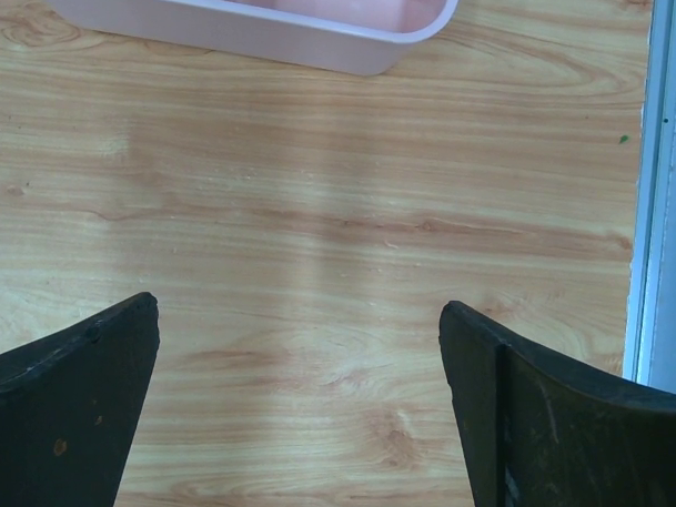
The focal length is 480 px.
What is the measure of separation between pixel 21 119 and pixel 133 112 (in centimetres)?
6.8

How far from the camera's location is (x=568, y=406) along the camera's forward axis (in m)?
0.072

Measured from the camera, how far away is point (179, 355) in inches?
11.87

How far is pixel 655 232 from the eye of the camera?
1.187 feet

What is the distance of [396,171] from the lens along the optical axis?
314mm

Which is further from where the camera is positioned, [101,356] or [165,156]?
[165,156]

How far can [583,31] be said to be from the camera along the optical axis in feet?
1.073

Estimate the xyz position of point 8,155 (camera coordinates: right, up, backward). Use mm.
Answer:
(-205, 61, -283)

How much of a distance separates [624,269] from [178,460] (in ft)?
1.076

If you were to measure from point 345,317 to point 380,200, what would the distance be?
0.264 feet

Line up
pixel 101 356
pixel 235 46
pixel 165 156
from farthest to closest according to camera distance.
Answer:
pixel 165 156
pixel 235 46
pixel 101 356

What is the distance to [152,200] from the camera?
0.970 feet

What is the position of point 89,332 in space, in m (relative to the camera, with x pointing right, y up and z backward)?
(-0.056, -0.018, -0.105)

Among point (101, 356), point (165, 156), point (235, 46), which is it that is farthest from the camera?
point (165, 156)

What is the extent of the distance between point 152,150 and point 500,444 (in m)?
0.268

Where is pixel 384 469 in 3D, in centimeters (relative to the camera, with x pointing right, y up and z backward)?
(3.1, -14.5, -32.2)

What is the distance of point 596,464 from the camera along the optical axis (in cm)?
6.6

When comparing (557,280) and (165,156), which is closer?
(165,156)

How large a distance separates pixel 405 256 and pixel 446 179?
5.8 centimetres

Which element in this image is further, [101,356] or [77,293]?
[77,293]

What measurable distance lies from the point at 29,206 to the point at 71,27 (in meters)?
0.115

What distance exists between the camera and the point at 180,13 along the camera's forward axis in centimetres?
23.1

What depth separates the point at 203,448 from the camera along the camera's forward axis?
12.04 inches
